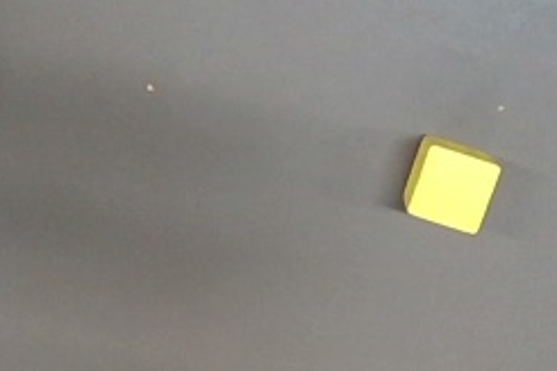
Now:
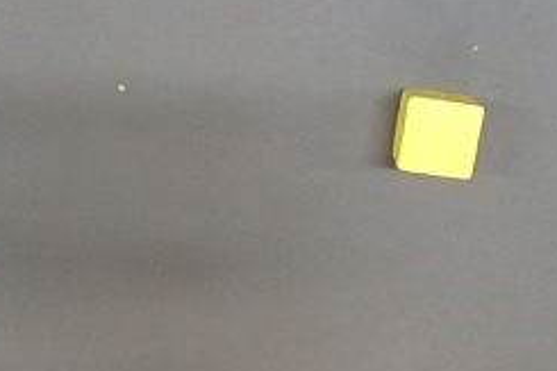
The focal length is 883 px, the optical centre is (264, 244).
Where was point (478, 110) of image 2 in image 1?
[494, 168]
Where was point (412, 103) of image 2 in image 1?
[431, 151]
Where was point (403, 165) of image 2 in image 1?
[413, 209]
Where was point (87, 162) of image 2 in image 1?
[103, 154]
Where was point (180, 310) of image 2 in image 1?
[169, 314]
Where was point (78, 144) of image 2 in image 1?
[97, 135]
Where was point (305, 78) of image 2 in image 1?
[331, 109]
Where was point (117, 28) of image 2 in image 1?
[155, 29]
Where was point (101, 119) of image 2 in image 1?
[124, 114]
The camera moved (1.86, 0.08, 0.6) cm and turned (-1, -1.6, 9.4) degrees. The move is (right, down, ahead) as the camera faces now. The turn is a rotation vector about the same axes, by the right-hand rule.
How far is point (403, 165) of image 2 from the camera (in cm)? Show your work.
Match in image 1: (413, 209)
Lens distortion: small
Without the rotation = (413, 209) rotated by (1, 1.6, -9.4) degrees = (430, 167)
Shift in x = 430 − 403 = 27 px
Pixels from centre = 430 − 264 = 166 px
Depth = (focal length × move right − pixels from centre × move ahead) ÷ shift = (883 × 1.86 − 166 × 0.6) ÷ 27 = (1642.38 − 99.6) ÷ 27 = 1542.78 ÷ 27 = 57.1 cm
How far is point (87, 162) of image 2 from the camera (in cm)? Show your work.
Match in image 1: (103, 154)
Lens distortion: small
Without the rotation = (103, 154) rotated by (1, 1.6, -9.4) degrees = (114, 164)
Shift in x = 114 − 87 = 27 px
Pixels from centre = 114 − 264 = -150 px
Depth = (focal length × move right − pixels from centre × move ahead) ÷ shift = (883 × 1.86 − (-150) × 0.6) ÷ 27 = (1642.38 − (-90)) ÷ 27 = 1732.38 ÷ 27 = 64.2 cm
